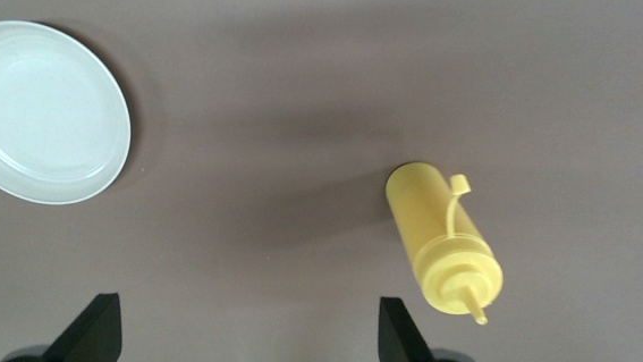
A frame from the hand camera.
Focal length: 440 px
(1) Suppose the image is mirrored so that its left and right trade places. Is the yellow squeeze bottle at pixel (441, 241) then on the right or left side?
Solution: Left
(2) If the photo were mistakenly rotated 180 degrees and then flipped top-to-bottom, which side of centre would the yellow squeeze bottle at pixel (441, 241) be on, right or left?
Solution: Left
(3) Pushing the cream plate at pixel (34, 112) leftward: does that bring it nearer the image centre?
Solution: No
